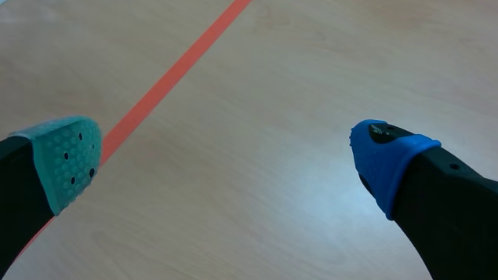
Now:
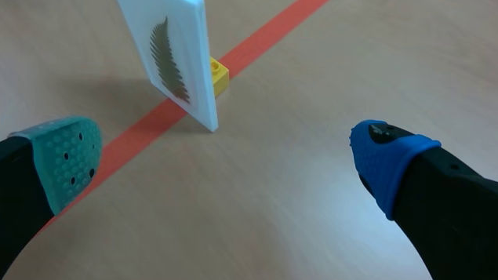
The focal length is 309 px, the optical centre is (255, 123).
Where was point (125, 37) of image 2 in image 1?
[98, 70]
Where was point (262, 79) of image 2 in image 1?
[198, 79]
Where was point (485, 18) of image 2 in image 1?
[336, 15]
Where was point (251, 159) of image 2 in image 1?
[200, 128]
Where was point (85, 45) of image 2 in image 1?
[70, 80]
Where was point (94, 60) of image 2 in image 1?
[79, 89]
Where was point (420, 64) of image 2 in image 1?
[299, 51]
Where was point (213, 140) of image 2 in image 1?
[173, 122]
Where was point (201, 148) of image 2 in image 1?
[167, 129]
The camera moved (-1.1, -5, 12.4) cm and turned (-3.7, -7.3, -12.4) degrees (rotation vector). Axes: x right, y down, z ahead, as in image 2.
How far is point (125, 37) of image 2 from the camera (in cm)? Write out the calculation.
In image 1: (98, 70)
Lens distortion: small
Corrected for the turn = (98, 70) rotated by (3.7, 7.3, 12.4) degrees = (159, 25)
Parallax in x = 159 - 125 = 34 px
Pixels from centre = 159 - 255 = -96 px
Depth = (focal length * move right - pixels from centre * move ahead) / parallax = (309 * (-1.1) - (-96) * 12.4) / 34 = (-339.9 - (-1190.4)) / 34 = 850.5 / 34 = 25.0 cm
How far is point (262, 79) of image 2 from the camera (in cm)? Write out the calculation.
In image 1: (198, 79)
Lens distortion: small
Corrected for the turn = (198, 79) rotated by (3.7, 7.3, 12.4) degrees = (250, 52)
Parallax in y = 52 - 79 = -27 px
Pixels from centre = 52 - 123 = -71 px
Depth = (focal length * move down - pixels from centre * move ahead) / parallax = (309 * (-5) - (-71) * 12.4) / (-27) = (-1545 - (-880.4)) / (-27) = -664.6 / (-27) = 24.6 cm
